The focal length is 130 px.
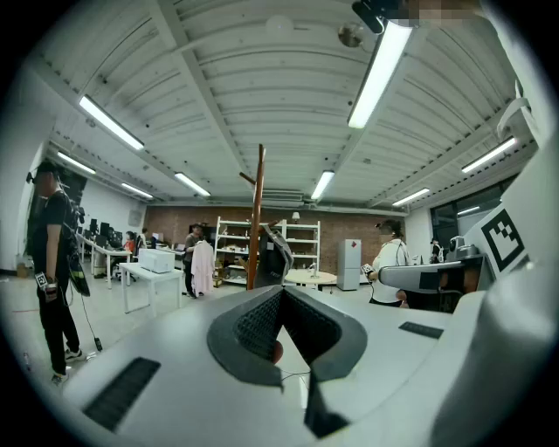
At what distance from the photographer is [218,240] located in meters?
3.768

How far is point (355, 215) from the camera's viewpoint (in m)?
4.141

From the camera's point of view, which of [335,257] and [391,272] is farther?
[335,257]

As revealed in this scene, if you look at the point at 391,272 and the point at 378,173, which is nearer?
the point at 391,272

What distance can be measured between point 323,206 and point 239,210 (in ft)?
9.022

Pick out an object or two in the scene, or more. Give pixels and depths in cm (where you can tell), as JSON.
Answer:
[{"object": "ribbed white ceiling", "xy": [261, 88]}, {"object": "brick back wall", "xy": [175, 223], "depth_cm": 410.5}]

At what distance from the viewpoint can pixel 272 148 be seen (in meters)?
2.106

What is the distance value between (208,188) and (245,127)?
8.665ft

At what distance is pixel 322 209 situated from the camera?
13.296 ft

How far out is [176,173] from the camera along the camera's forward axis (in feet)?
7.160

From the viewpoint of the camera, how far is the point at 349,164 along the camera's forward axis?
233.4 cm

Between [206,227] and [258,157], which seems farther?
[206,227]

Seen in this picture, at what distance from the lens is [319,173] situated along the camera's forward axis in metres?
2.770

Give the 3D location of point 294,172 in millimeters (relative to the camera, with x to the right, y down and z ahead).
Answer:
(323, -1104, 2811)

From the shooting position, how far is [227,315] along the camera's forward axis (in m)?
0.059

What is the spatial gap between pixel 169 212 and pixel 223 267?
10.459 feet

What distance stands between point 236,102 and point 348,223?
424.4 cm

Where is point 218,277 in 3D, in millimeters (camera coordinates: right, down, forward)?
(-1747, 1575, 3396)
